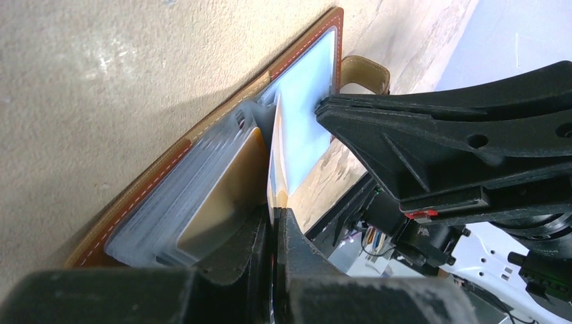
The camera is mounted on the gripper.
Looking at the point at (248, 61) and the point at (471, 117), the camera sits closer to the point at (248, 61).
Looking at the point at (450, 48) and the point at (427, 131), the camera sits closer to the point at (427, 131).
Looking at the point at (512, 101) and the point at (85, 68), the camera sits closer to the point at (85, 68).
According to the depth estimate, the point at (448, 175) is 166 mm from the camera.
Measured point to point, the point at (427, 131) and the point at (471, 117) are 25 mm apart.
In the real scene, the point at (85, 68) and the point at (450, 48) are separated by 565 mm, point to point.
